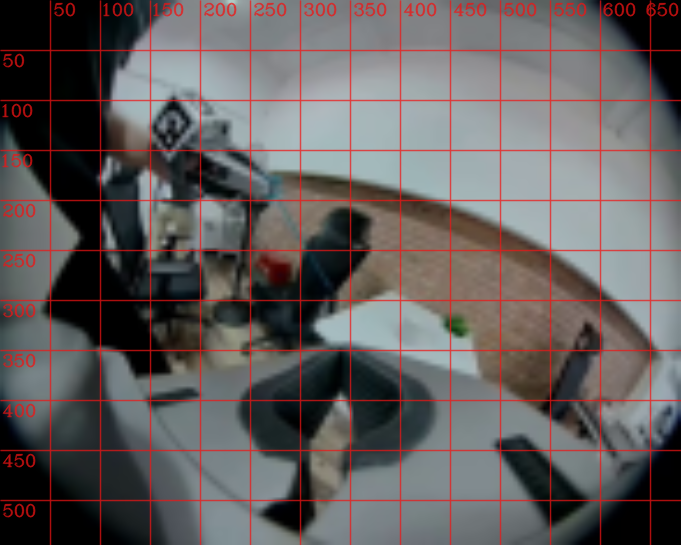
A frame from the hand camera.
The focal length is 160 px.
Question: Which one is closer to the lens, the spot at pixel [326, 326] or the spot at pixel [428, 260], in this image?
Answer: The spot at pixel [326, 326].

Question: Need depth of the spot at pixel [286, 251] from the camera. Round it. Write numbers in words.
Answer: One hundred seventy-five centimetres.

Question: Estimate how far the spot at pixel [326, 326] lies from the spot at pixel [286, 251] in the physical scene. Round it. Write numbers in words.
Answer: One hundred forty-one centimetres.

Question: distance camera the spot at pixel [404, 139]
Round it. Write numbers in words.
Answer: Ninety-five centimetres.

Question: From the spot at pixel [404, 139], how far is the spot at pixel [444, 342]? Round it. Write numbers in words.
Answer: One hundred thirty-one centimetres.

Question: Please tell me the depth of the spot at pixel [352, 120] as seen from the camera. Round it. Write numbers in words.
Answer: One hundred fourteen centimetres.

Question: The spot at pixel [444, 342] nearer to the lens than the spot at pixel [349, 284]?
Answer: Yes.

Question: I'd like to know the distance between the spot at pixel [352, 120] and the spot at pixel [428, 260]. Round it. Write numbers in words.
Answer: One hundred thirty-seven centimetres.

